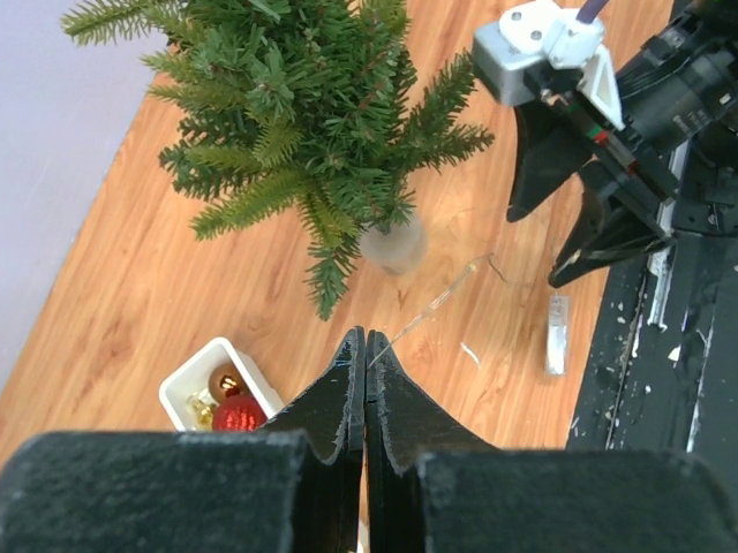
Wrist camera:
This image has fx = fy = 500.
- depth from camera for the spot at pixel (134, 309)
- 0.661 m.
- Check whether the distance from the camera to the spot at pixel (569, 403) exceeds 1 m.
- no
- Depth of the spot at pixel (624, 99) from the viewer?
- The camera is 0.276 m from the spot at pixel (624, 99).
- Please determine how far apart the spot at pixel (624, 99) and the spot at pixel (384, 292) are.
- Looks like 0.344 m.
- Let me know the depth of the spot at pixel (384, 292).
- 0.574 m, roughly.
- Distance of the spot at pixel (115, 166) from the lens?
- Looks like 0.749 m.
